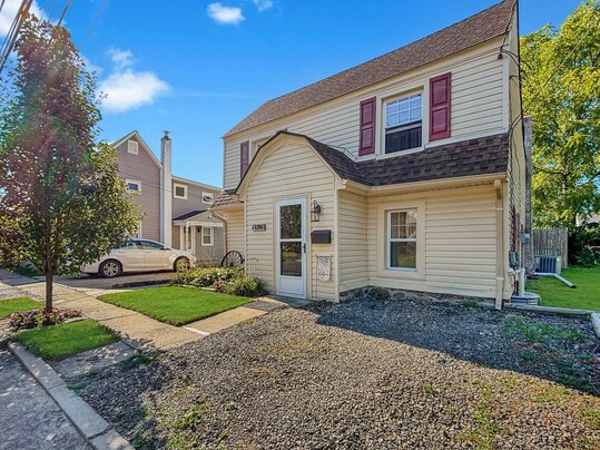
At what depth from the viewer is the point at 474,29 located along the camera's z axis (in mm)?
6814

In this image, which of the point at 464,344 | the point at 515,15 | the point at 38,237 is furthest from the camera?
the point at 515,15

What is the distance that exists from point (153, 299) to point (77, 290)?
371 centimetres

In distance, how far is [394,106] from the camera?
24.7ft

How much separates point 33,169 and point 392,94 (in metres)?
7.47

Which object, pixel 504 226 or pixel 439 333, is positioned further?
pixel 504 226

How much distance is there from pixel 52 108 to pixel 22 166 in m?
1.05

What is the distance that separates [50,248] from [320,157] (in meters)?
5.33

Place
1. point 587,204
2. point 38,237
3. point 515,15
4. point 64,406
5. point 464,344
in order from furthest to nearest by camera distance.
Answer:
point 587,204 > point 515,15 > point 38,237 > point 464,344 > point 64,406

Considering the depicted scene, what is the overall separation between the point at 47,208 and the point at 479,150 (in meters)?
7.90

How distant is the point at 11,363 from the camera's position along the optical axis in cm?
394

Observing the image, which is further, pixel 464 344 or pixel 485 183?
pixel 485 183

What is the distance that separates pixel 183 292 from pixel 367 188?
17.9 feet

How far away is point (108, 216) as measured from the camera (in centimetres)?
548

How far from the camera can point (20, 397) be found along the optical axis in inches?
122

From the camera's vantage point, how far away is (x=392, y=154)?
733cm

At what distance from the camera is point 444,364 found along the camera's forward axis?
3442 millimetres

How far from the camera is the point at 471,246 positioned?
20.0 ft

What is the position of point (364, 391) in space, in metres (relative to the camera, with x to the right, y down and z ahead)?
(0.63, 1.62, 2.87)

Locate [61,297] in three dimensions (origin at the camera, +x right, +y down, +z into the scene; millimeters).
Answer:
(-6211, 1906, 7807)

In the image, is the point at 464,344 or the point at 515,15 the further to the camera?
the point at 515,15

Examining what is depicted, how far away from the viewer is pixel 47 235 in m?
5.13

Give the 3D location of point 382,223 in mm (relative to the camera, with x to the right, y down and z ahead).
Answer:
(2032, -40, 7277)
